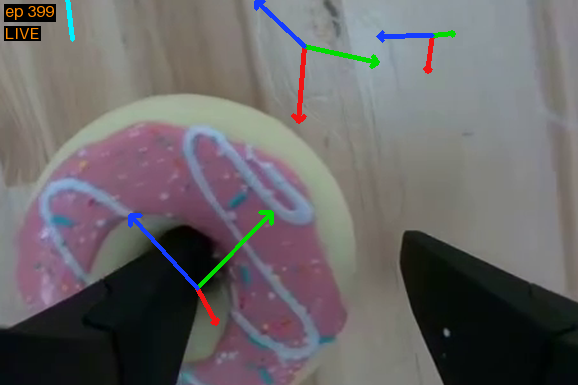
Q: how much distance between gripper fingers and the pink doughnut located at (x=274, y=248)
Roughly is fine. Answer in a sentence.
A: I estimate 2cm.
